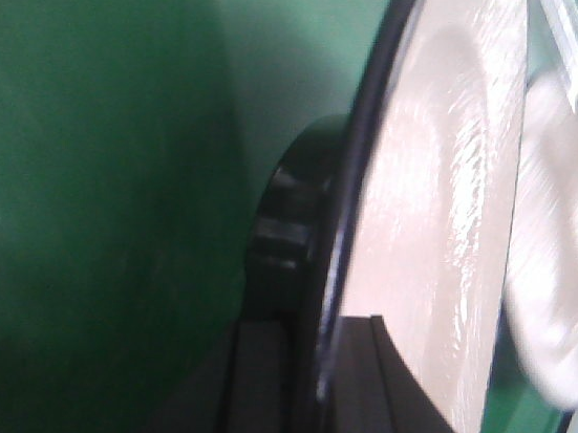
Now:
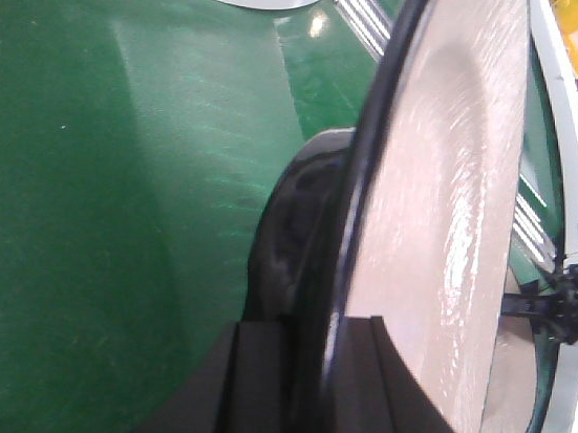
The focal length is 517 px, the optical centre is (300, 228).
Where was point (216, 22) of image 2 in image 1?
out of view
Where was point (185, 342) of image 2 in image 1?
hidden
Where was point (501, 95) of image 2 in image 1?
moved
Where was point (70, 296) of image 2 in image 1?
[112, 196]
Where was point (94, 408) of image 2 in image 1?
[152, 360]
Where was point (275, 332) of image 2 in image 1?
on the gripper
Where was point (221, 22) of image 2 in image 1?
out of view
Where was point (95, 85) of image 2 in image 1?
out of view
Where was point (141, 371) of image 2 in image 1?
[210, 305]
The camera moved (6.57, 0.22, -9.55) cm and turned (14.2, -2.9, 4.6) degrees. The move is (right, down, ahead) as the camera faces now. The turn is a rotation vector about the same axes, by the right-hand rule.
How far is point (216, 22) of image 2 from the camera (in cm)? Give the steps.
In image 1: out of view, so can't triangulate
Depth by eye ≈ 42.3 cm
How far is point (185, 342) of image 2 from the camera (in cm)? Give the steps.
In image 1: hidden, so can't triangulate
Depth by eye ≈ 30.3 cm
